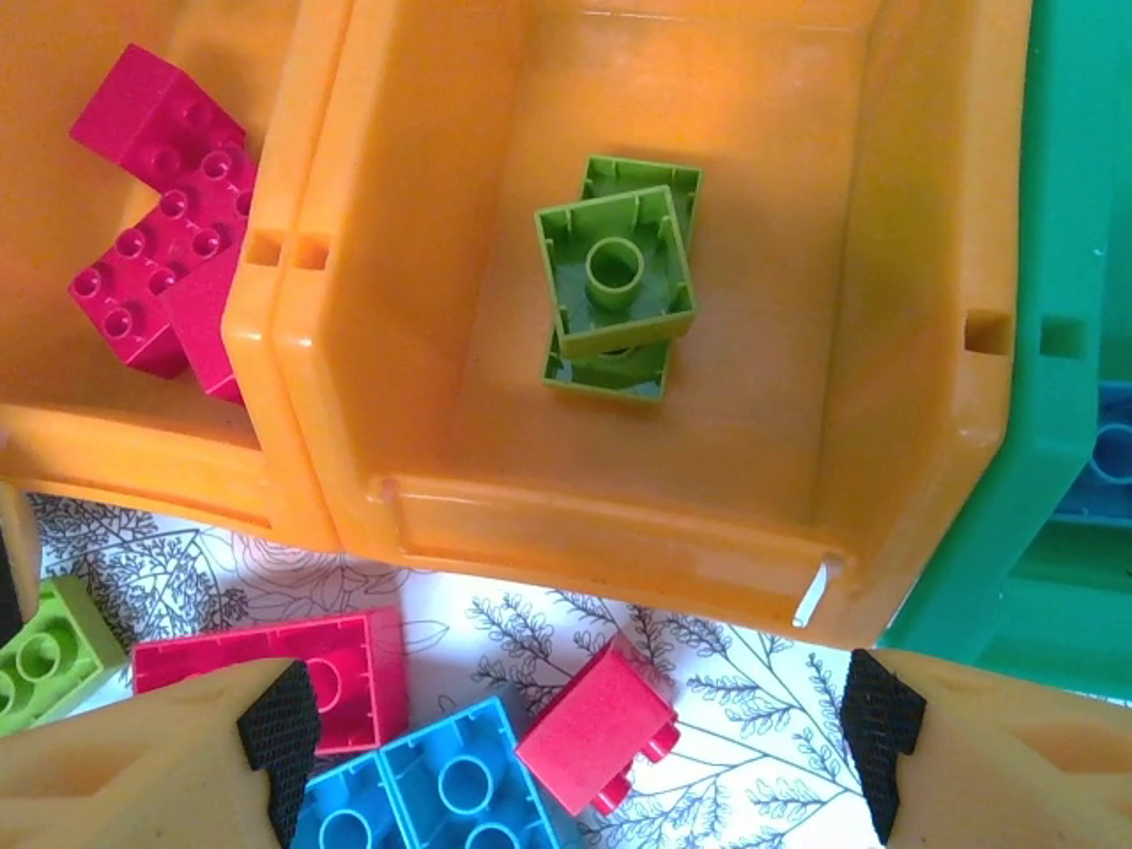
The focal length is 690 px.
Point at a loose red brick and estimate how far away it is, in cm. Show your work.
Pixel: (602, 726)
Edge pixels: (561, 690), (634, 760)
Apparent span = sqrt((634 - 561)**2 + (760 - 690)**2) = 101 px
Real span ~ 2.1 cm
Depth = focal length * real span / apparent span = 690 * 2.1 / 101 = 14.3 cm
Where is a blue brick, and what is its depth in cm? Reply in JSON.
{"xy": [425, 787], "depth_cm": 16.4}
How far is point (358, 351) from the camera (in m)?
0.135
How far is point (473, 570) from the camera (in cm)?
15.5
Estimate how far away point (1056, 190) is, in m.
0.107
